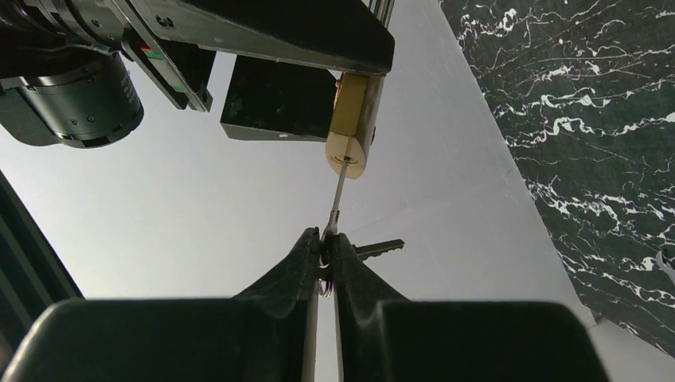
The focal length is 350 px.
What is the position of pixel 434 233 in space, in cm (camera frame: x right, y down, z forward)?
(21.3, 8.1, 71.4)

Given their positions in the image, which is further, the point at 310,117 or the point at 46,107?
the point at 46,107

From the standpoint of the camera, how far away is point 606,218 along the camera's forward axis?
50.1 centimetres

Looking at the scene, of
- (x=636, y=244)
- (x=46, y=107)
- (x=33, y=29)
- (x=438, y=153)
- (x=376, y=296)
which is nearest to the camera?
(x=376, y=296)

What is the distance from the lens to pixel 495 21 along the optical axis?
520 mm

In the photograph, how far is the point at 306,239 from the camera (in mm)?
125

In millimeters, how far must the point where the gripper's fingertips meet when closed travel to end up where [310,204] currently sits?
564

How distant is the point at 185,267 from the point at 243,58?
65.6 centimetres

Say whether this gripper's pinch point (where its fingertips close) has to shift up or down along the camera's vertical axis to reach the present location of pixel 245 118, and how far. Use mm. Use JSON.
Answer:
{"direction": "up", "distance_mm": 56}

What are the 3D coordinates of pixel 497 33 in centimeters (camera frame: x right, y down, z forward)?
(25.8, -25.1, 53.1)

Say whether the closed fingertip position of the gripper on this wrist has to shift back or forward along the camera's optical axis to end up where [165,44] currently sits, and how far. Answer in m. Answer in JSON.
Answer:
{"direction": "back", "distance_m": 0.029}

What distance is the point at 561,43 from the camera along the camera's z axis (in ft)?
1.372

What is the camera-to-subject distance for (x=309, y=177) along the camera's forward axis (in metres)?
0.706

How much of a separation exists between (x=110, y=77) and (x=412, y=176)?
23.04 inches

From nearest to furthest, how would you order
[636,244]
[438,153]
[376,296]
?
[376,296], [636,244], [438,153]

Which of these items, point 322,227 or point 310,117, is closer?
point 310,117

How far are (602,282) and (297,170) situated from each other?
0.594m

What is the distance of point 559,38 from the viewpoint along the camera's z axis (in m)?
0.417

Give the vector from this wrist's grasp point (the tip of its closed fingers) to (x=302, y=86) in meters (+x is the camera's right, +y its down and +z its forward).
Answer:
(-0.013, -0.073, 0.026)

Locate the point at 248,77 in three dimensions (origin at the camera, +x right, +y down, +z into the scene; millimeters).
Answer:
(-43, -60, 178)

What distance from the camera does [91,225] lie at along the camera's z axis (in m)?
0.729

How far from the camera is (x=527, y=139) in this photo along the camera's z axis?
0.600m

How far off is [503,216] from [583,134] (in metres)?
0.276

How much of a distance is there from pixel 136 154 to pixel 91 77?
1.915ft

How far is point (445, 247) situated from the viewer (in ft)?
2.349

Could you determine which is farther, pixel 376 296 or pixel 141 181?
pixel 141 181
